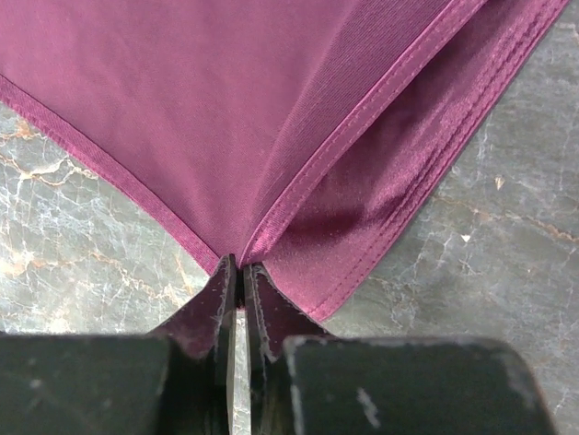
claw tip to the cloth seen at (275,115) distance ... 0.07 metres.
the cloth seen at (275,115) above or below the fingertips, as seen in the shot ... Above.
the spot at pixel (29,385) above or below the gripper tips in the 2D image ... Below.
